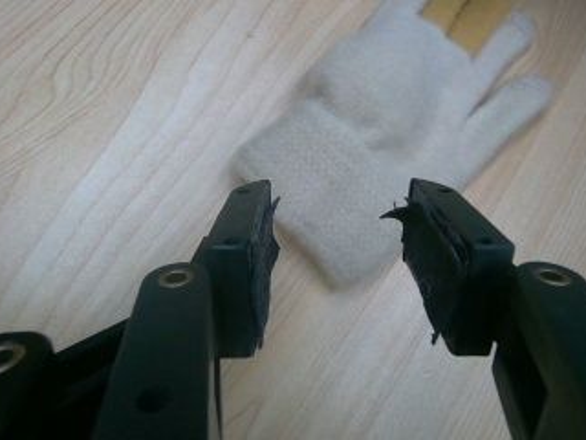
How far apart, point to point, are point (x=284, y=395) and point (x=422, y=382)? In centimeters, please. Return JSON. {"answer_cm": 5.6}
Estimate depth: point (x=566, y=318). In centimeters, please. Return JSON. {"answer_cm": 6.0}
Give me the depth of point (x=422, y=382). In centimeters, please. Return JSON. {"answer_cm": 15.9}
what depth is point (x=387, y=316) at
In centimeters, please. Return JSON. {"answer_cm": 16.6}
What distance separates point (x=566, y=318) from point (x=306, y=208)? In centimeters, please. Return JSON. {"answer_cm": 10.8}
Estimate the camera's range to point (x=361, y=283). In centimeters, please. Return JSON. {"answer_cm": 16.9}
